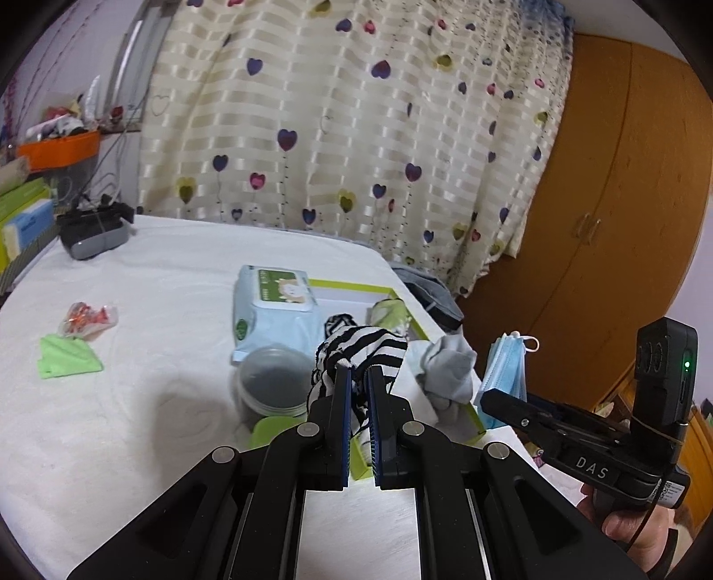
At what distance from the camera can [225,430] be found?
207 mm

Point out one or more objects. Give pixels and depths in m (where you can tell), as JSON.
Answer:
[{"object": "green-rimmed tray", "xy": [355, 288], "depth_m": 0.430}, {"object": "black-and-white striped sock", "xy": [356, 352], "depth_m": 0.131}, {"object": "grey-white sock", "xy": [448, 370], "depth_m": 0.277}, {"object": "green cloth", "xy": [67, 355]}, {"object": "clear jar", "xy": [271, 383]}, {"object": "wrapper", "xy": [88, 319]}]

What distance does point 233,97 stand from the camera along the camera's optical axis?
47.9cm

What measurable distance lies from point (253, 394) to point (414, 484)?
0.16 meters

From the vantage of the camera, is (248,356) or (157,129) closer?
(248,356)

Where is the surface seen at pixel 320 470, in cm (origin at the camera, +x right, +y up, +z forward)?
(-1.0, -4.6, 6.4)

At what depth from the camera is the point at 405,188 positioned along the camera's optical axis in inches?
34.15

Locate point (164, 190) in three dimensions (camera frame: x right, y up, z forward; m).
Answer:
(-0.473, 0.279, 0.517)

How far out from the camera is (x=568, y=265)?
74.6 centimetres

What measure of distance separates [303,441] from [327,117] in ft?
2.36

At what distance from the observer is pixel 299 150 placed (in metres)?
0.64

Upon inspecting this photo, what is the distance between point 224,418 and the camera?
21.6 cm

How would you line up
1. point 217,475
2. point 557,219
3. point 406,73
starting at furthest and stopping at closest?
point 557,219 → point 406,73 → point 217,475

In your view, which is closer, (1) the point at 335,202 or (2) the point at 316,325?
(2) the point at 316,325

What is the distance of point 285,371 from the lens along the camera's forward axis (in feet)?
0.72

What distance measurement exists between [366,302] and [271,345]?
225 mm

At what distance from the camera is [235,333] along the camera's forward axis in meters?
0.31

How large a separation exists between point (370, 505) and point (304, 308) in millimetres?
201
